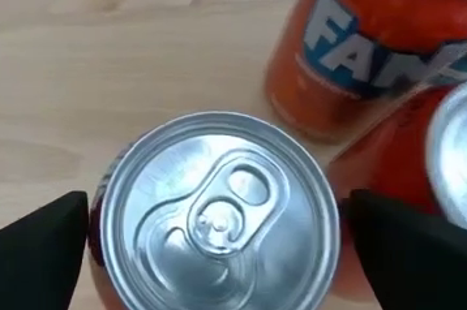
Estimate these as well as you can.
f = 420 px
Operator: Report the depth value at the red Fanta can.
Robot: 9.5 cm
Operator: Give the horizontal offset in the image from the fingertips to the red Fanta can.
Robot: 0.3 cm to the left
